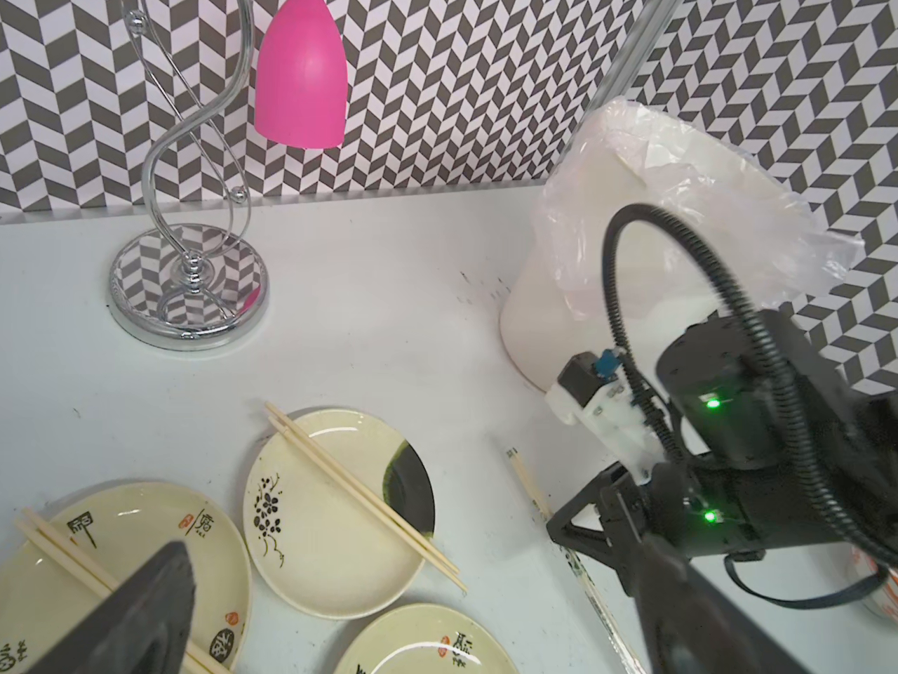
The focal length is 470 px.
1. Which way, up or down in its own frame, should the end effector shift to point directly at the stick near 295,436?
Go down.
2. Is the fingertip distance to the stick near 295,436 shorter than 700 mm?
yes
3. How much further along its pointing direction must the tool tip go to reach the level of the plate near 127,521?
16.6 cm or so.
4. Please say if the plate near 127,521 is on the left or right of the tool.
That's left.
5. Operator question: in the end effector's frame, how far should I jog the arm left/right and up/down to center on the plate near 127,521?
Shift 18.9 cm left and 20.1 cm down.
